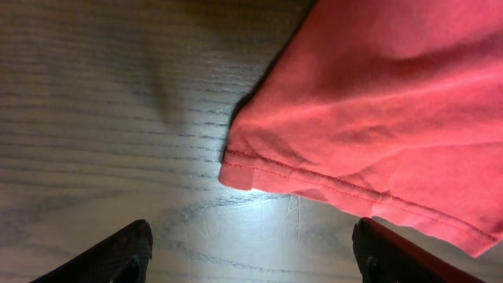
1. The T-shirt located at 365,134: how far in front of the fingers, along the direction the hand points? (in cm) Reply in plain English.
To be level with the T-shirt located at 365,134, the gripper must still advance 5.3 centimeters.
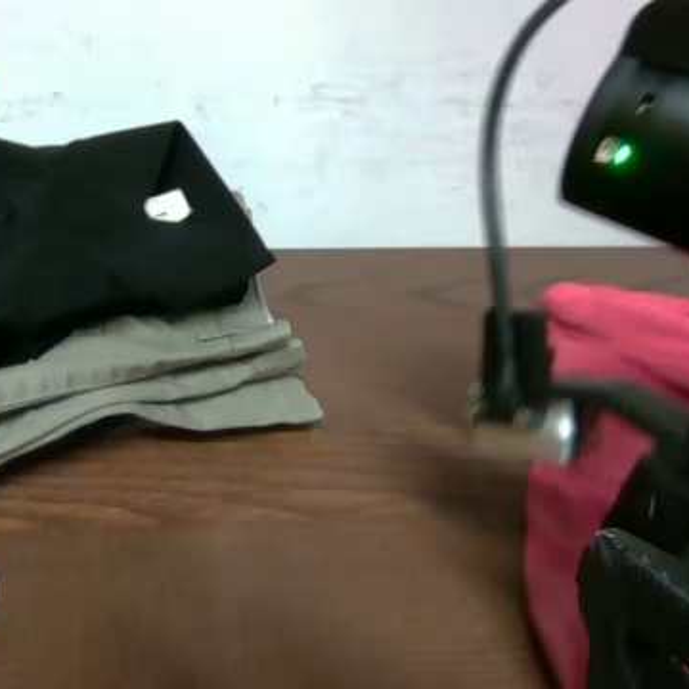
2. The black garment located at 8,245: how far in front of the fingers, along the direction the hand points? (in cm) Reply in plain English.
To be level with the black garment located at 8,245, the gripper must still advance 25.4 centimeters.
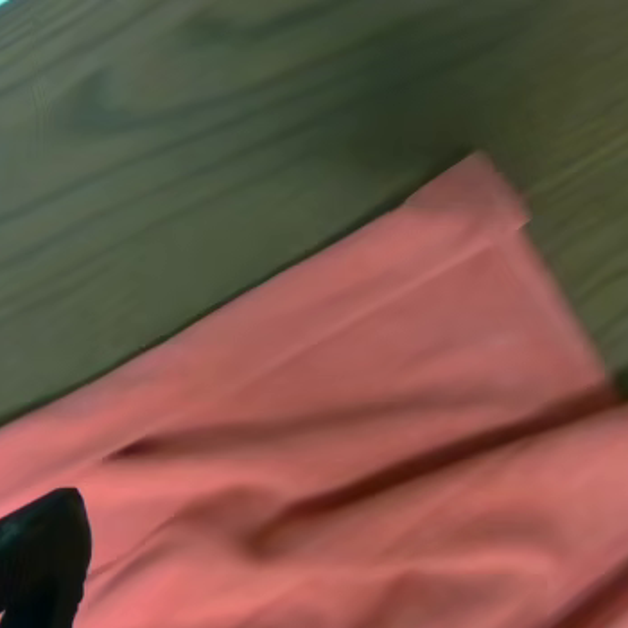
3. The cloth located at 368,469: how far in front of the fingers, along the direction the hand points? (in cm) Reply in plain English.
To be level with the cloth located at 368,469, the gripper must still advance 13.9 centimeters.
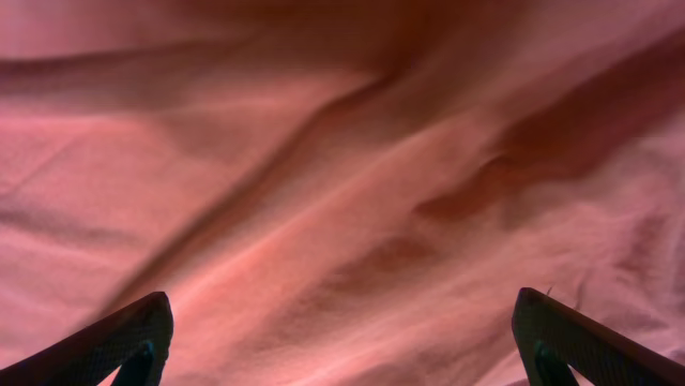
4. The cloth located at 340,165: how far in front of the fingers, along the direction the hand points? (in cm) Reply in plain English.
To be level with the cloth located at 340,165, the gripper must still advance 4.7 centimeters.
